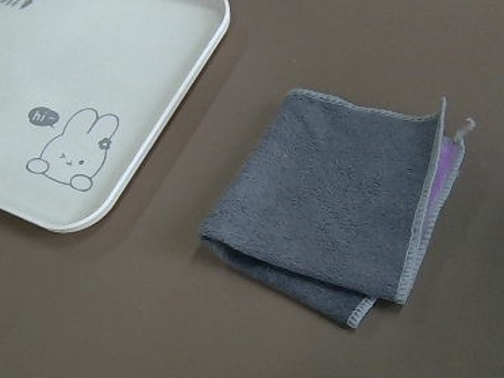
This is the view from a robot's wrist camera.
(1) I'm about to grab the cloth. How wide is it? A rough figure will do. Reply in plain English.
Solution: The physical width of the cloth comes out to 0.12 m.
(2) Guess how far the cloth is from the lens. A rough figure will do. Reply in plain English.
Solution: The z-distance from the camera to the cloth is 0.37 m.
